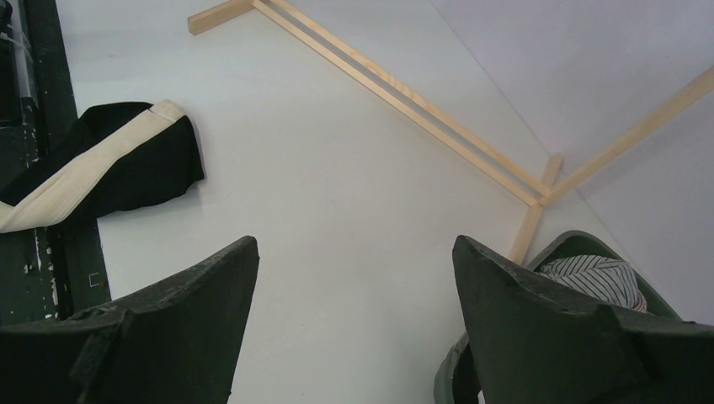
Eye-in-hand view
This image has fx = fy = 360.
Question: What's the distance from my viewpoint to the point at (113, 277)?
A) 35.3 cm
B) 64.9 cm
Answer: A) 35.3 cm

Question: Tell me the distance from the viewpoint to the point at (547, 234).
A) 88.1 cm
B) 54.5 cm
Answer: B) 54.5 cm

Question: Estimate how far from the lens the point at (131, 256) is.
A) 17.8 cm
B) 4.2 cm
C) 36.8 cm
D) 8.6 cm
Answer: C) 36.8 cm

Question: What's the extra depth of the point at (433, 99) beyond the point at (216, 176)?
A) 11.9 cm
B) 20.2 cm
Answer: B) 20.2 cm

